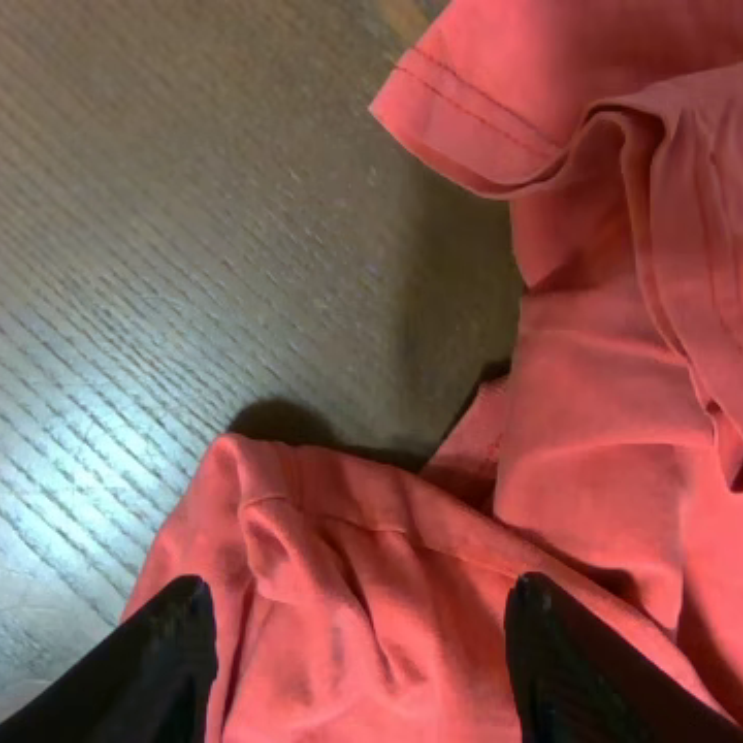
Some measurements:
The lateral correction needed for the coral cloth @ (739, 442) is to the right.
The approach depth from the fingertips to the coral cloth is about 2.9 inches.
